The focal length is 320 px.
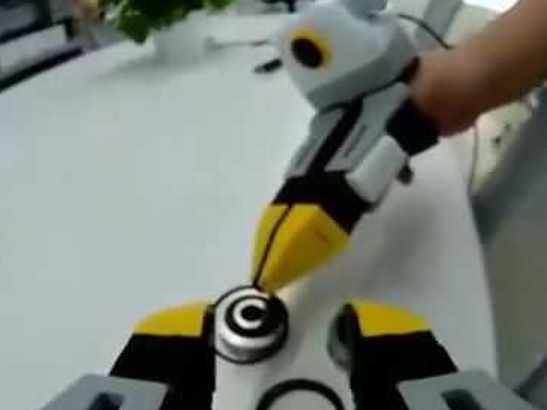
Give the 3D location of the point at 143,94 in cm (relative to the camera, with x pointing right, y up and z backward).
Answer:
(-24.8, 20.3, -54.7)

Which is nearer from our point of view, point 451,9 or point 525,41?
point 525,41

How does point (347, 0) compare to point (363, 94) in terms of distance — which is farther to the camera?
point (363, 94)

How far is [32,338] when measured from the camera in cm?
16.4

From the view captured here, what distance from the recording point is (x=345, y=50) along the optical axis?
164 millimetres

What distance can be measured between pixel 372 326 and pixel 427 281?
141mm

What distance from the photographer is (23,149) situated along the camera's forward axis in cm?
38.4

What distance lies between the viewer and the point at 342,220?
0.508 ft

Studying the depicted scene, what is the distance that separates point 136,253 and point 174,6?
63.1 cm

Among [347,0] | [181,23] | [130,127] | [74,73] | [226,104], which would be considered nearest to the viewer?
[347,0]

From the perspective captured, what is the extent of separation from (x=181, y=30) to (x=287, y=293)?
2.332 ft

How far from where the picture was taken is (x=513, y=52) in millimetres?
164

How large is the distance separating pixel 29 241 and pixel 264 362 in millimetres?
239

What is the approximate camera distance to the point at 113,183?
0.314 metres

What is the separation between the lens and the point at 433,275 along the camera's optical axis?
0.210 meters

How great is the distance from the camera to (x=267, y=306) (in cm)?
18.1

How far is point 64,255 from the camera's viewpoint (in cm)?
22.9

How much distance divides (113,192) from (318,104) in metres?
0.222

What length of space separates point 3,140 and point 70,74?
1.509 ft

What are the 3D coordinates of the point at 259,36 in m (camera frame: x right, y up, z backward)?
(-0.046, 0.548, -0.947)

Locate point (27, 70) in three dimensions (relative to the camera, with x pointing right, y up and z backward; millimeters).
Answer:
(-1898, 937, -1752)

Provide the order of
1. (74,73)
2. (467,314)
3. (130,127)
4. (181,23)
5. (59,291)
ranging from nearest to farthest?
1. (467,314)
2. (59,291)
3. (130,127)
4. (181,23)
5. (74,73)

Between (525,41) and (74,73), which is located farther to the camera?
(74,73)
